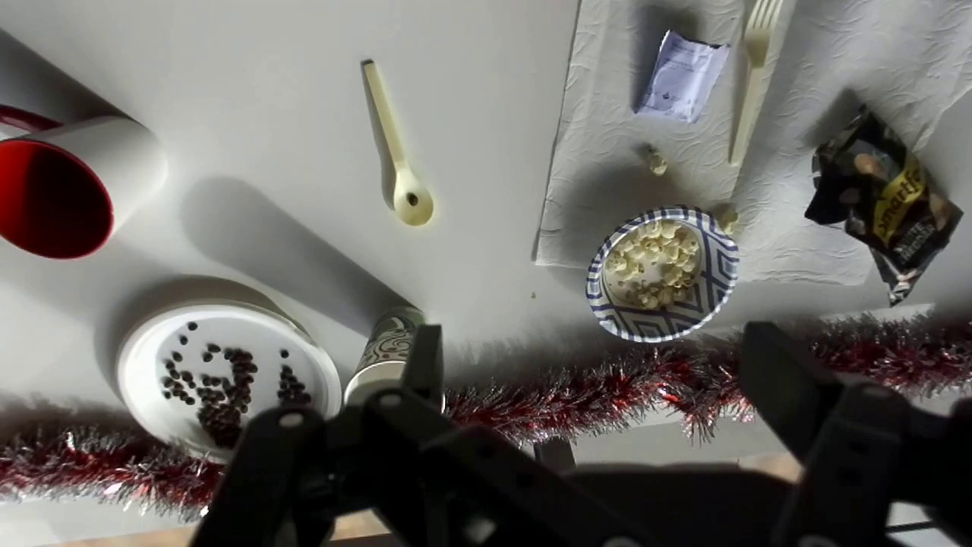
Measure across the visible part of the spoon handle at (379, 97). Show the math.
Actual size ≈ 8.9 cm
Edge pixels: (368, 61), (400, 165)
Size in pixels = sqrt((400 - 368)^2 + (165 - 61)^2) = 109 px
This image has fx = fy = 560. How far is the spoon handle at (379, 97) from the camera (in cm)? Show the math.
Depth = focal length * actual size / size in pixels = 560 * 8.9 / 109 = 45.7 cm
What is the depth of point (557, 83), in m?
0.476
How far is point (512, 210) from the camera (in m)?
0.527
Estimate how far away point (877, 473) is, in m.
0.086
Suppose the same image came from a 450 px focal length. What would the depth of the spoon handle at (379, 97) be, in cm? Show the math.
Depth = focal length * actual size / size in pixels = 450 * 8.9 / 109 = 36.7 cm
